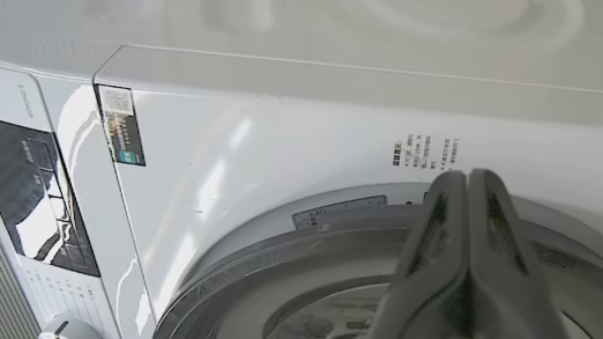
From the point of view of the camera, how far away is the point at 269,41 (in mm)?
482

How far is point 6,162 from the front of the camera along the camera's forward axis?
19.71 inches

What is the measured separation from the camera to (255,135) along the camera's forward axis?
0.435 m

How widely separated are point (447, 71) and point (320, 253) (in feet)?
0.559

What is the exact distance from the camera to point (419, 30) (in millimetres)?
497

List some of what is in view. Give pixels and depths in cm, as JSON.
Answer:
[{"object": "washing machine", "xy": [462, 28], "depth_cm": 50.0}]

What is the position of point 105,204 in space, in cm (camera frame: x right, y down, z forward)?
(-15.1, 2.6, 50.5)

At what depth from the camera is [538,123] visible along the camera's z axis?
380 millimetres

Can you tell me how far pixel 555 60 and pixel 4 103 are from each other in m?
0.421

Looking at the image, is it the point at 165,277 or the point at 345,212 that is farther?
the point at 165,277

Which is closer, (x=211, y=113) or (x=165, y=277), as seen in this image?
(x=211, y=113)

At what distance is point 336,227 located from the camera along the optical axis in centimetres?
43.4

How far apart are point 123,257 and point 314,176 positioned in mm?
193

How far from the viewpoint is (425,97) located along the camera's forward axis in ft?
1.331

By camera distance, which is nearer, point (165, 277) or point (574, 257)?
point (574, 257)

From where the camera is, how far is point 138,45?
1.550 feet

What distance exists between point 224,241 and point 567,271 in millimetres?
273

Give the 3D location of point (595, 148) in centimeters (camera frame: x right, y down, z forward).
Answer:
(21.0, -1.4, 38.1)
